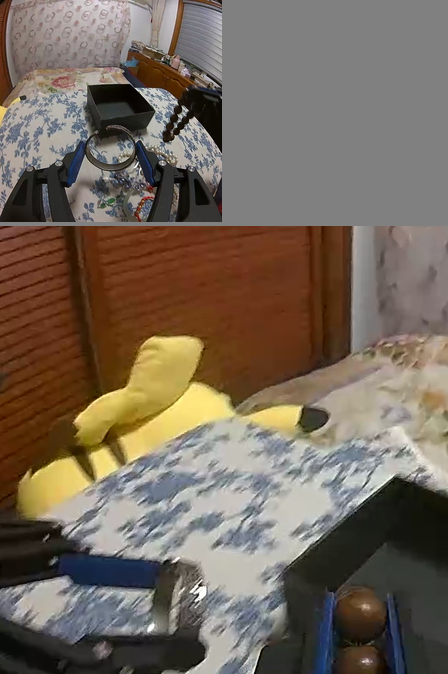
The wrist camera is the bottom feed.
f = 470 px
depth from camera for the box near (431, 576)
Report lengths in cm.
The box near (431, 576) sits about 30.4 cm away.
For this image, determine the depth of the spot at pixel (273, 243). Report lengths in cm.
Depth: 117.8 cm.
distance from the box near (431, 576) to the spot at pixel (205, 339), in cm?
92.6 cm
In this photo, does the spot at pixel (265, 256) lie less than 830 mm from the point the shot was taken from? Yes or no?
No.
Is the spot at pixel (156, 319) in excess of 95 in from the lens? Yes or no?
No.
